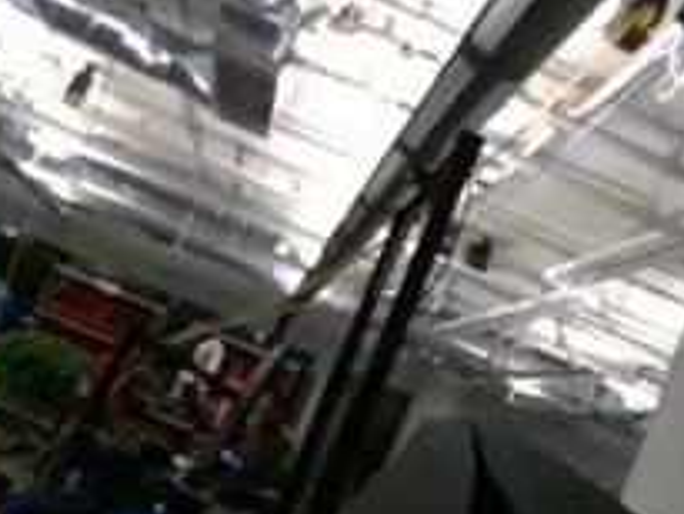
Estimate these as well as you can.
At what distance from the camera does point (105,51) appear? 17.8 ft from the camera.
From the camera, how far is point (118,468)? The camera is 6.2 ft from point (118,468).
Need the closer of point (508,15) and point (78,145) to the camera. It's point (508,15).
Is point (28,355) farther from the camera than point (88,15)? No.
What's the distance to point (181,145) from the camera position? The depth is 18.8 ft.
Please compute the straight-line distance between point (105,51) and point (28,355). Around 10.6 ft.
